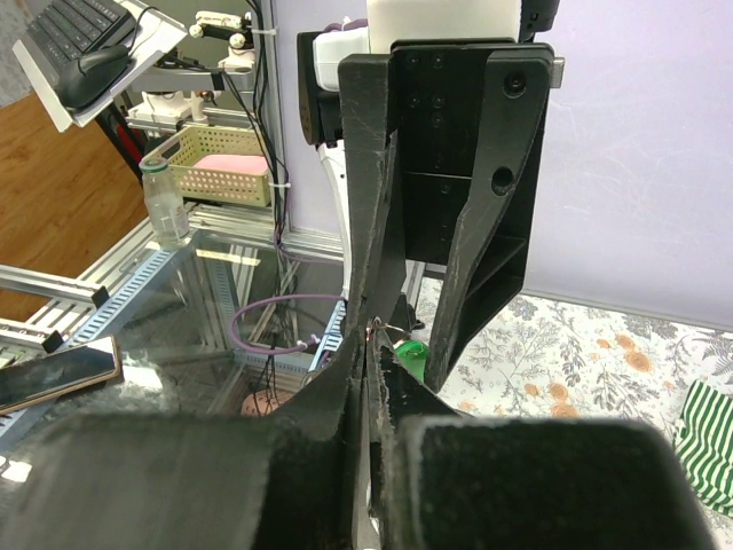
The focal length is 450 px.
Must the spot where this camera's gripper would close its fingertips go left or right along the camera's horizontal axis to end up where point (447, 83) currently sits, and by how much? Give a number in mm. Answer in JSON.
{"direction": "right", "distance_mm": 29}

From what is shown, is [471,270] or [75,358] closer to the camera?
[471,270]

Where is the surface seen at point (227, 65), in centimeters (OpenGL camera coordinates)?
(-23.8, 35.7, -74.1)

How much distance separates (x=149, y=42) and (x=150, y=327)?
16.09 inches

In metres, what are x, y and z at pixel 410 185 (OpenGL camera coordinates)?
(0.018, 0.042, -0.197)

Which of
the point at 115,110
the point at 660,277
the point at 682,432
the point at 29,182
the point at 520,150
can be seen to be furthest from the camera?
the point at 29,182

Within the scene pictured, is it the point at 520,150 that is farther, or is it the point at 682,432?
the point at 682,432

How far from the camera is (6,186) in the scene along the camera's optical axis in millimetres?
1658

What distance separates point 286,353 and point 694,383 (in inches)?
24.00

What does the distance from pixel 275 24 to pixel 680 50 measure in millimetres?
572

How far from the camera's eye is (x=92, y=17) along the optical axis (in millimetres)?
628

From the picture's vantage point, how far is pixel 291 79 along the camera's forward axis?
2.392 ft

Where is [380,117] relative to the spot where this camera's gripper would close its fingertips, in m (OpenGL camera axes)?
(0.005, 0.080, -0.021)

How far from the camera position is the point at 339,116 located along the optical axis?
52.0 centimetres

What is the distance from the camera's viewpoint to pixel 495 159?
0.519 ft

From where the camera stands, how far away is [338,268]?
2.793ft

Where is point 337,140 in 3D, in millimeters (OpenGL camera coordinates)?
(-40, 166, -532)

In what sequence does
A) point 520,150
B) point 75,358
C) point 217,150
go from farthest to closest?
point 217,150 → point 75,358 → point 520,150

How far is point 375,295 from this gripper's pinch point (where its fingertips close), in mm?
32

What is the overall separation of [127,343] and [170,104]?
89.2cm

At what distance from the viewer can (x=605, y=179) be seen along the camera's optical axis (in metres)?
0.716

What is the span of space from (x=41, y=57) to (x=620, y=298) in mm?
1035

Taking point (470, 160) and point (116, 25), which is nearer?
point (470, 160)

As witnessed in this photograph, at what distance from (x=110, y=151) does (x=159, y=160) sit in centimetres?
172.0

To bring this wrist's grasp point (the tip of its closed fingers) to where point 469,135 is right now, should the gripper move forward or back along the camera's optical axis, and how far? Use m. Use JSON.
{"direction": "forward", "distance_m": 0.026}

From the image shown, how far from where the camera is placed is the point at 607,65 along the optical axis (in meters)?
0.619

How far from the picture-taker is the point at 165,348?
2.218ft
